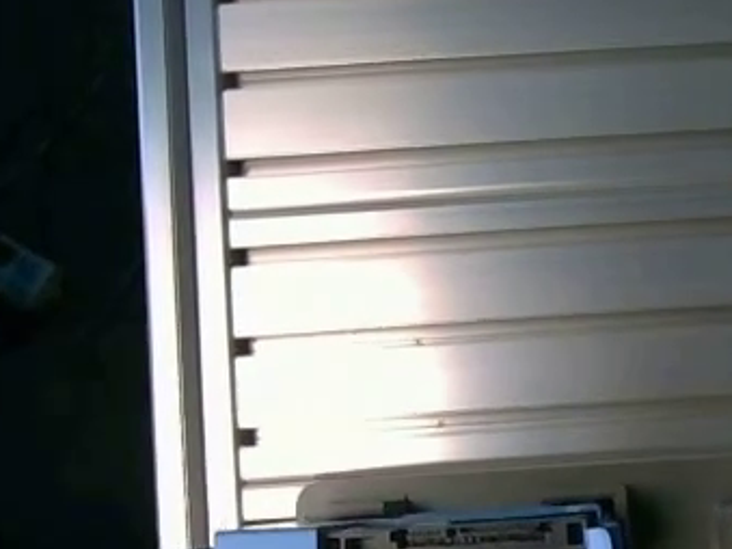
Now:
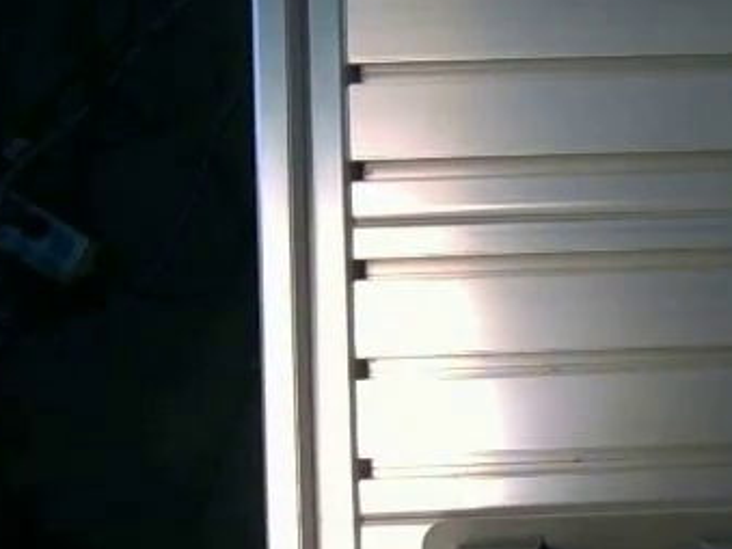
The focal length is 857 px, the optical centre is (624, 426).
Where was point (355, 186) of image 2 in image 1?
[231, 182]
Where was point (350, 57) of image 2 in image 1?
[225, 66]
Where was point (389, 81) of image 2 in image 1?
[262, 86]
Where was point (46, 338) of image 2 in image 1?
[14, 360]
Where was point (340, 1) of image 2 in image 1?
[214, 15]
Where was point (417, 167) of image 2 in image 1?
[290, 163]
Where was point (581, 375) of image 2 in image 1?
[445, 345]
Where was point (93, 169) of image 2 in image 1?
[57, 196]
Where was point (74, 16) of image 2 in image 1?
[36, 50]
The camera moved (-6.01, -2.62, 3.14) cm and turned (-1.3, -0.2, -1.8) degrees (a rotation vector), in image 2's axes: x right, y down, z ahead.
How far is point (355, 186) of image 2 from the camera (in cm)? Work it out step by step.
Match in image 1: (231, 182)
Lens distortion: small
Corrected for the turn = (231, 182) rotated by (1.3, 0.2, 1.8) degrees = (240, 149)
Shift in x = 240 - 355 = -115 px
Pixels from centre = 240 - 624 = -384 px
Depth = (focal length * move right - pixels from centre * move ahead) / shift = (857 * (-6.01) - (-384) * 3.14) / (-115) = (-5150.57 - (-1205.76)) / (-115) = -3944.81 / (-115) = 34.3 cm
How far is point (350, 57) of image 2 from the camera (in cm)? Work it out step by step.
Match in image 1: (225, 66)
Lens distortion: small
Corrected for the turn = (225, 66) rotated by (1.3, 0.2, 1.8) degrees = (237, 31)
Shift in x = 237 - 350 = -113 px
Pixels from centre = 237 - 624 = -387 px
Depth = (focal length * move right - pixels from centre * move ahead) / shift = (857 * (-6.01) - (-387) * 3.14) / (-113) = (-5150.57 - (-1215.18)) / (-113) = -3935.39 / (-113) = 34.8 cm
